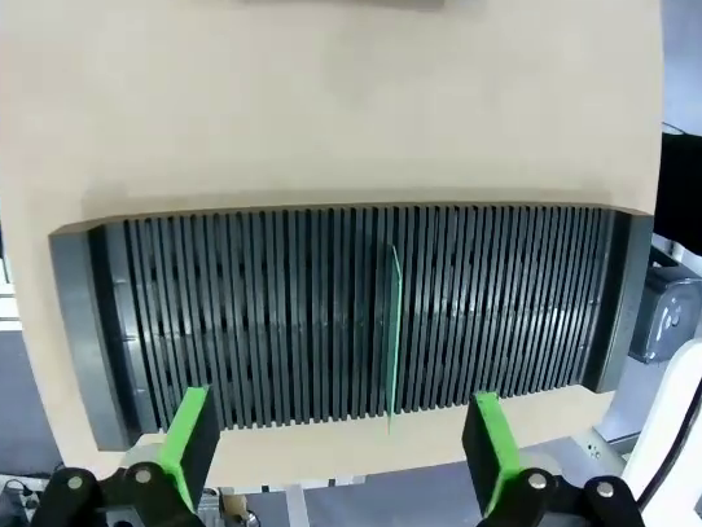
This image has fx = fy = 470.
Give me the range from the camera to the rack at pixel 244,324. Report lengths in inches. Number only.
13.1

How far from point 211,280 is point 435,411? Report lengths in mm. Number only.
241

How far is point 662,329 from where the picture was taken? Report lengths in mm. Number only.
1105

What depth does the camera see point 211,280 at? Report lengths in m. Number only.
0.316

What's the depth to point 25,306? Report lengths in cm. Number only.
30.9

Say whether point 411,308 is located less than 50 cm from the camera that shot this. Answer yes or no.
Yes.

